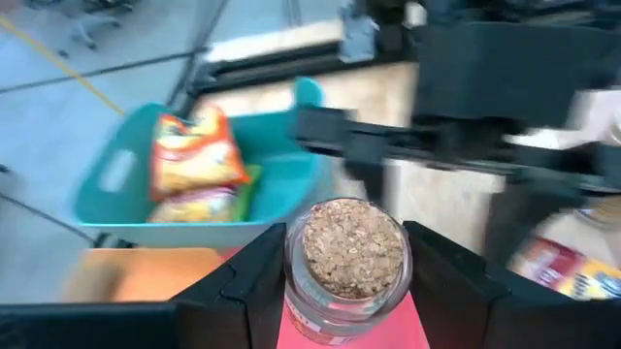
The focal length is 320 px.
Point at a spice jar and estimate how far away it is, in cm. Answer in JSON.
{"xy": [347, 257], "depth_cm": 8.8}
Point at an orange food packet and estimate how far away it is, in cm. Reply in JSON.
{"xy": [197, 158], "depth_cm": 38.0}
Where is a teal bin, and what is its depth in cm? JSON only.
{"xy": [113, 205], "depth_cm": 37.0}
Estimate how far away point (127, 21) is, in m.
3.209
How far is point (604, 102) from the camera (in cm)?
36.3
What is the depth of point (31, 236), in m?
1.728
